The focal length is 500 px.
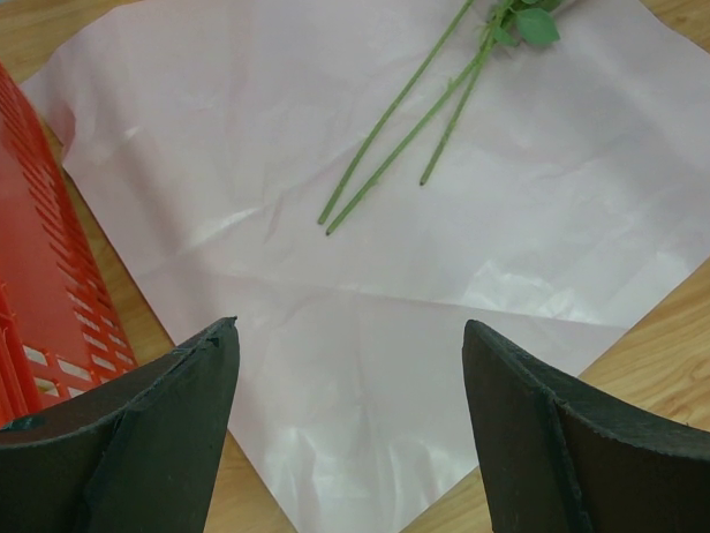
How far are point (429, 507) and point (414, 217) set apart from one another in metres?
0.22

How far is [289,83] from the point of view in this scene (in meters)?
0.48

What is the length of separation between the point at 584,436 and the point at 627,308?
0.36 meters

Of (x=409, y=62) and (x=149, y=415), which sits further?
(x=409, y=62)

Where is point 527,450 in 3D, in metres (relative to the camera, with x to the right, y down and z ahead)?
(0.033, 0.035, 0.093)

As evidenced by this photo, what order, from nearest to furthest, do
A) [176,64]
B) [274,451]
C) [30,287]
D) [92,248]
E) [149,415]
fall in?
[149,415] < [30,287] < [274,451] < [92,248] < [176,64]

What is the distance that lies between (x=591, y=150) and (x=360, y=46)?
0.787 ft

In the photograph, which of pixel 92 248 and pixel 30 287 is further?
pixel 92 248

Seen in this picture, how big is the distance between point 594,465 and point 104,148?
0.46m

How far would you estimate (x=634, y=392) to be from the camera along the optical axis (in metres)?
0.37

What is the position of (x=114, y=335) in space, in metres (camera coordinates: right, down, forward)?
(-0.173, 0.049, 0.355)

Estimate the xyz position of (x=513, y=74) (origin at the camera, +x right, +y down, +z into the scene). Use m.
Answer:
(0.151, -0.183, 0.474)

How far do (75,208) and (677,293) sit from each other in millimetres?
505

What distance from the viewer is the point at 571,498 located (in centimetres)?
7.5

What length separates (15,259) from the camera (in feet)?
0.76

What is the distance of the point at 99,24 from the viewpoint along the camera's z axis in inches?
19.05

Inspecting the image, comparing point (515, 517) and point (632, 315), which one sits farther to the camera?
point (632, 315)

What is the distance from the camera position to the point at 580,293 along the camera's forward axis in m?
0.40

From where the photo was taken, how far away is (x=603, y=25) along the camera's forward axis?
0.49 m

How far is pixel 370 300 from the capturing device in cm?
39.7

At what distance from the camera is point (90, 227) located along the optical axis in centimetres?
42.3

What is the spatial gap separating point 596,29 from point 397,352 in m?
0.38

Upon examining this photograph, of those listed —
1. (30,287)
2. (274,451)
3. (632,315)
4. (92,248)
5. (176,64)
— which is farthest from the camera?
(176,64)
